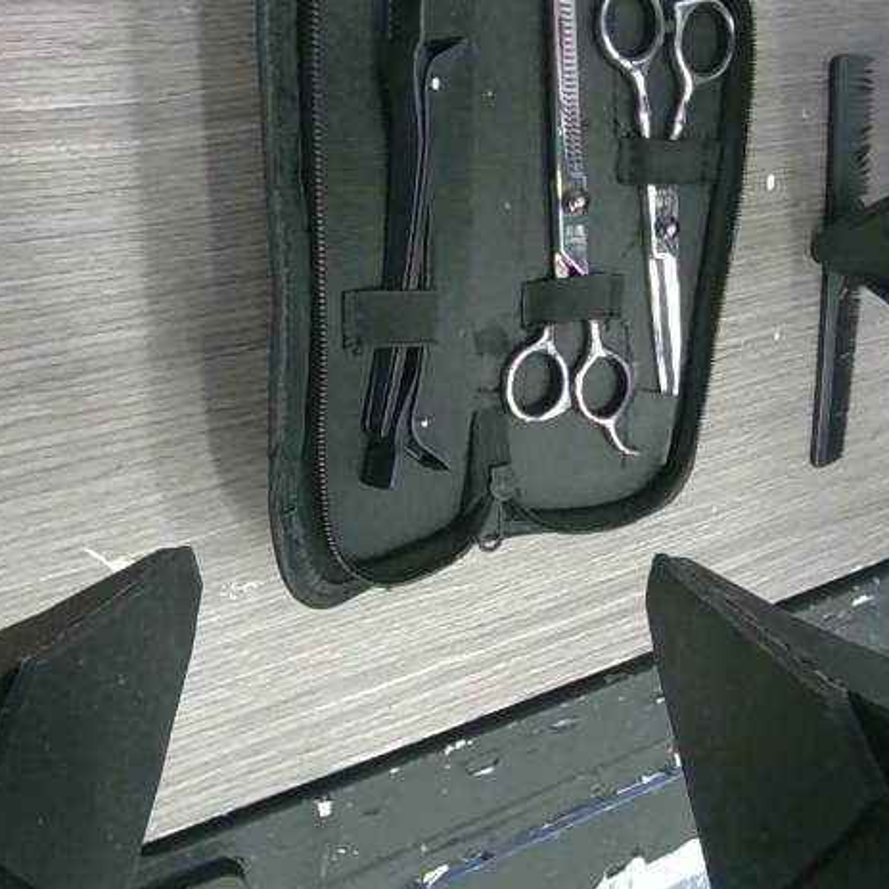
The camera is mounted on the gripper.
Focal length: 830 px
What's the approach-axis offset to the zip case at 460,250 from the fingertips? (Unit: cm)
approx. 14.1 cm
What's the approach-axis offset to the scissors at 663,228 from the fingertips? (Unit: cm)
approx. 17.2 cm
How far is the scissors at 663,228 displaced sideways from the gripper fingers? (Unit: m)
0.086 m right
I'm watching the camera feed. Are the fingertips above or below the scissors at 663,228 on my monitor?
below
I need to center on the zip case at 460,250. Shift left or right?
right
